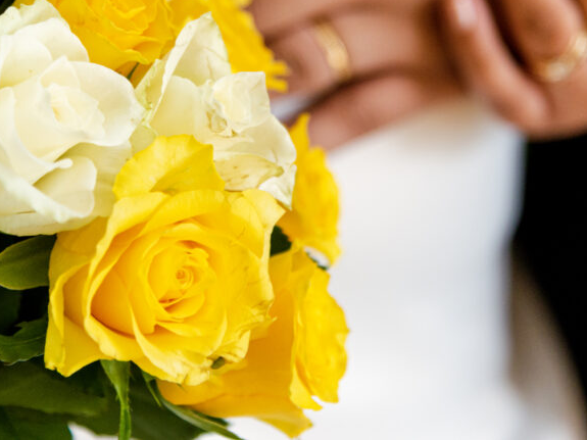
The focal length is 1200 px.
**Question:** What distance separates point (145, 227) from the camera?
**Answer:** 28.6 cm

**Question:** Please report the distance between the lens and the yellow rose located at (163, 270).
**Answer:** 29.2 cm

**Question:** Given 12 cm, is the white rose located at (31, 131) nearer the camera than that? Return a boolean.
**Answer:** false

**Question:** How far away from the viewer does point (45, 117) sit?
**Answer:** 27.6 cm

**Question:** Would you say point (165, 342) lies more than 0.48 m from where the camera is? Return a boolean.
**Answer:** false

